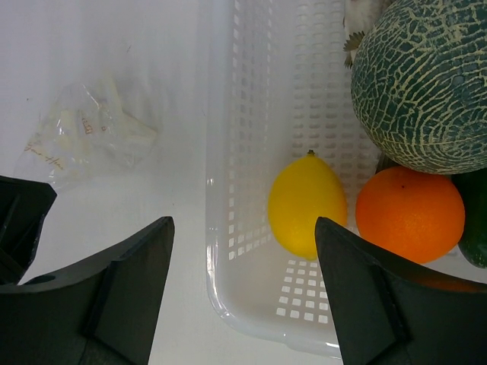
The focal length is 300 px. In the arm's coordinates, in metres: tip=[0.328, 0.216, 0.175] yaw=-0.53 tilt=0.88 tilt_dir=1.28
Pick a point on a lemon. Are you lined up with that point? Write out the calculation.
Lemon: pixel (307, 190)
Where the gripper would land, going straight down: (279, 206)
Offset right in the image: about 0.023 m
Offset up in the image: about 0.014 m
Image right, in the arm's axes = (cos(yaw), sin(yaw)) = (cos(-0.53), sin(-0.53)) = (0.863, -0.506)
Image up, in the arm's axes = (-sin(yaw), cos(yaw)) = (0.506, 0.863)
Move = offset right * image right + offset up * image up = 0.023 * (0.863, -0.506) + 0.014 * (0.506, 0.863) = (0.027, 0.000) m
New position = tip + move = (0.328, 0.216) + (0.027, 0.000) = (0.355, 0.216) m
Distance to move = sqrt(0.027^2 + 0.000^2) = 0.027 m
Lined up (within 0.02 m)? 0.027 >= 0.02, so no
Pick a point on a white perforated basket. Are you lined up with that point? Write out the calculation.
White perforated basket: pixel (281, 103)
Where the gripper would land, going straight down: (279, 206)
Offset right in the image: about -0.006 m
Offset up in the image: about 0.099 m
Image right, in the arm's axes = (cos(yaw), sin(yaw)) = (cos(-0.53), sin(-0.53)) = (0.863, -0.506)
Image up, in the arm's axes = (-sin(yaw), cos(yaw)) = (0.506, 0.863)
Move = offset right * image right + offset up * image up = -0.006 * (0.863, -0.506) + 0.099 * (0.506, 0.863) = (0.045, 0.088) m
New position = tip + move = (0.328, 0.216) + (0.045, 0.088) = (0.373, 0.304) m
Distance to move = sqrt(0.045^2 + 0.088^2) = 0.099 m
Lined up (within 0.02 m)? 0.099 >= 0.02, so no
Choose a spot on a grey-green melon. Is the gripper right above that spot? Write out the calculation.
Grey-green melon: pixel (420, 70)
Where the gripper would land, going straight down: (279, 206)
Offset right in the image: about 0.086 m
Offset up in the image: about 0.077 m
Image right, in the arm's axes = (cos(yaw), sin(yaw)) = (cos(-0.53), sin(-0.53)) = (0.863, -0.506)
Image up, in the arm's axes = (-sin(yaw), cos(yaw)) = (0.506, 0.863)
Move = offset right * image right + offset up * image up = 0.086 * (0.863, -0.506) + 0.077 * (0.506, 0.863) = (0.113, 0.023) m
New position = tip + move = (0.328, 0.216) + (0.113, 0.023) = (0.441, 0.239) m
Distance to move = sqrt(0.113^2 + 0.023^2) = 0.115 m
Lined up (within 0.02 m)? 0.115 >= 0.02, so no
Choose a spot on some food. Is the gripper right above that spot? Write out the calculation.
Food: pixel (409, 212)
Where the gripper would land, going straight down: (279, 206)
Offset right in the image: about 0.096 m
Offset up in the image: about -0.001 m
Image right, in the arm's axes = (cos(yaw), sin(yaw)) = (cos(-0.53), sin(-0.53)) = (0.863, -0.506)
Image up, in the arm's axes = (-sin(yaw), cos(yaw)) = (0.506, 0.863)
Move = offset right * image right + offset up * image up = 0.096 * (0.863, -0.506) + (-0.001) * (0.506, 0.863) = (0.082, -0.049) m
New position = tip + move = (0.328, 0.216) + (0.082, -0.049) = (0.410, 0.167) m
Distance to move = sqrt(0.082^2 + (-0.049)^2) = 0.096 m
Lined up (within 0.02 m)? 0.096 >= 0.02, so no
